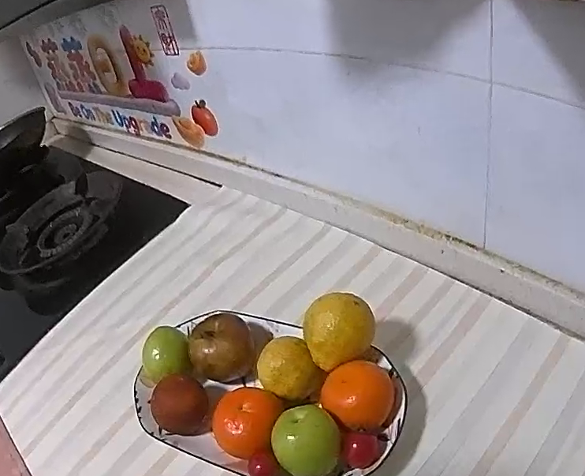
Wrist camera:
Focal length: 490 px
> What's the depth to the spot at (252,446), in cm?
It's 36.6 centimetres away.
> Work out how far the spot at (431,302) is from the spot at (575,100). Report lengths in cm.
roughly 26.2 centimetres
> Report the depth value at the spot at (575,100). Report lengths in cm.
Roughly 30.9 centimetres.
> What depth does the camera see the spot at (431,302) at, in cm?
About 49.2 centimetres.
